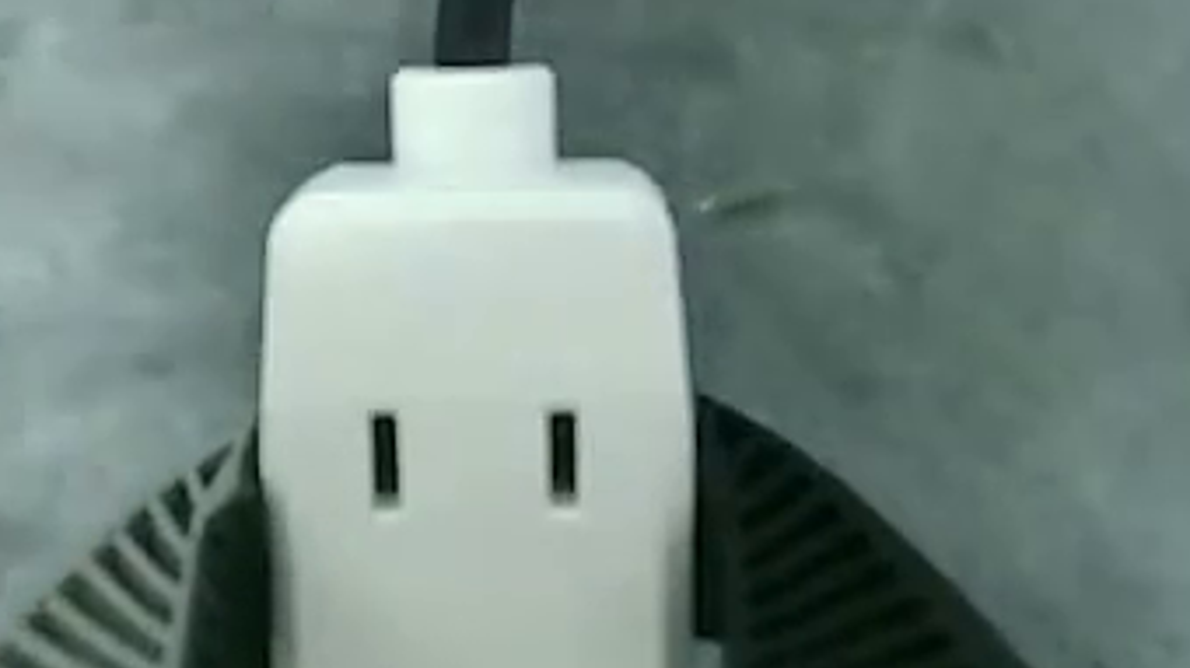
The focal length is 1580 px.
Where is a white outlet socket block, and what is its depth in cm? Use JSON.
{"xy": [477, 351], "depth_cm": 10.7}
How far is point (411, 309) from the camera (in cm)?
10.7
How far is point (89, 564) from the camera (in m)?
0.102
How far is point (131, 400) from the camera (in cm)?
13.0
